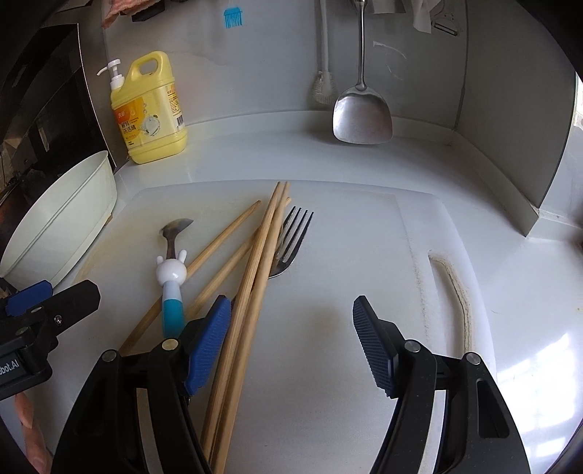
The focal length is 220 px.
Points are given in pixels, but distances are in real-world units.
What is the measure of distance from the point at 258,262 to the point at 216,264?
3.5 centimetres

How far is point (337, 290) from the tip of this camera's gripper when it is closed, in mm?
33

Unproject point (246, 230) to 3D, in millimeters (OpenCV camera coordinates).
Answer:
(-39, -15, 183)

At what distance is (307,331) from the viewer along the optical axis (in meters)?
0.125

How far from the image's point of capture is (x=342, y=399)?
0.097m

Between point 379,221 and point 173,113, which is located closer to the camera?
point 379,221

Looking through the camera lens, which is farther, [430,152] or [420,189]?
[430,152]

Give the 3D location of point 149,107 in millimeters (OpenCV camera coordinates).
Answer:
(-252, -249, 274)

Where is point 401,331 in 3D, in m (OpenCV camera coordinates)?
(0.066, 0.050, 0.120)

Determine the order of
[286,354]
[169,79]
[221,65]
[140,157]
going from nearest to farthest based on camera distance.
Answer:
[286,354], [169,79], [221,65], [140,157]

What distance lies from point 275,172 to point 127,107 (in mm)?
322

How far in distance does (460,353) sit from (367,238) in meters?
0.114

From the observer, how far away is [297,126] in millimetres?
371

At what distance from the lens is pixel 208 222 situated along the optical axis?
0.639 ft

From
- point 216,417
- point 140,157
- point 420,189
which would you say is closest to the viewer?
point 216,417

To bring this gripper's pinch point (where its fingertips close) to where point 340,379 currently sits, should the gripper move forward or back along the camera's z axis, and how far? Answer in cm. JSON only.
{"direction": "back", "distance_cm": 2.4}

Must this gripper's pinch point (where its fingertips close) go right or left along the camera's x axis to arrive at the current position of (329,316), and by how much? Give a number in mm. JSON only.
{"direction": "right", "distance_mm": 21}

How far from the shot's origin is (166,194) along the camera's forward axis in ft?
0.791

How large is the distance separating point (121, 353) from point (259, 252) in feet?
0.423

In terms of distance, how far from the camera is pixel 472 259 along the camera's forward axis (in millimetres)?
161

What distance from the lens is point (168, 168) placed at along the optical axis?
320 millimetres

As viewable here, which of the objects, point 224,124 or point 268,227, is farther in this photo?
point 224,124

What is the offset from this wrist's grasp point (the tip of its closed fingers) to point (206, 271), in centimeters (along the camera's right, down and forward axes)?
(-6.5, -2.0, 2.8)

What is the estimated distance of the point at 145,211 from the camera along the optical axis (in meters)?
0.222

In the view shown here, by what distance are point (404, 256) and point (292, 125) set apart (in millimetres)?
328

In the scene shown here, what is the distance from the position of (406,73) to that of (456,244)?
333 millimetres

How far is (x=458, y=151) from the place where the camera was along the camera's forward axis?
320 millimetres
